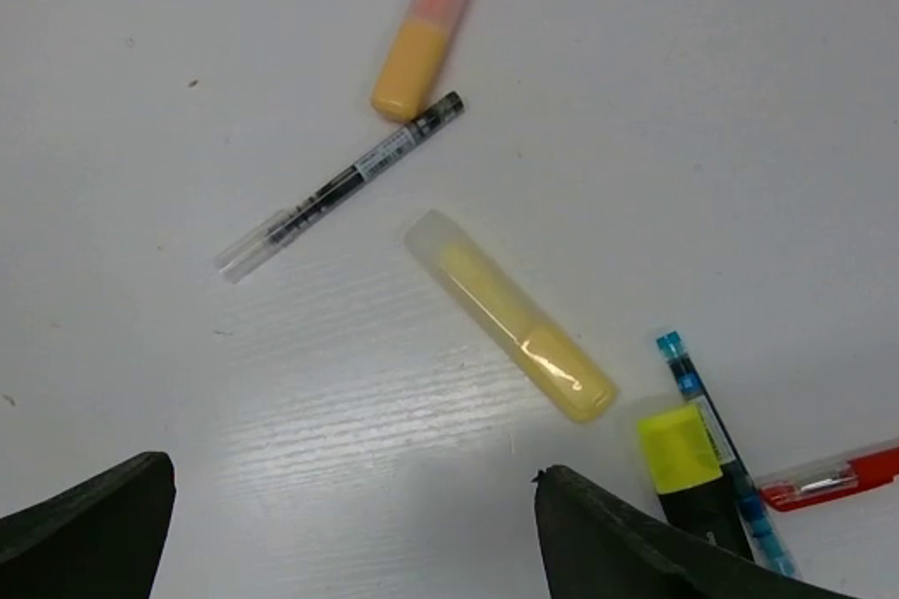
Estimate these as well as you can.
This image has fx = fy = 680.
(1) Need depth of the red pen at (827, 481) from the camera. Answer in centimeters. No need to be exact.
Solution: 27
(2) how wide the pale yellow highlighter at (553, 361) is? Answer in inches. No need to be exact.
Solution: 1
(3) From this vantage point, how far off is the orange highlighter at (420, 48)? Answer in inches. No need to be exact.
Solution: 12
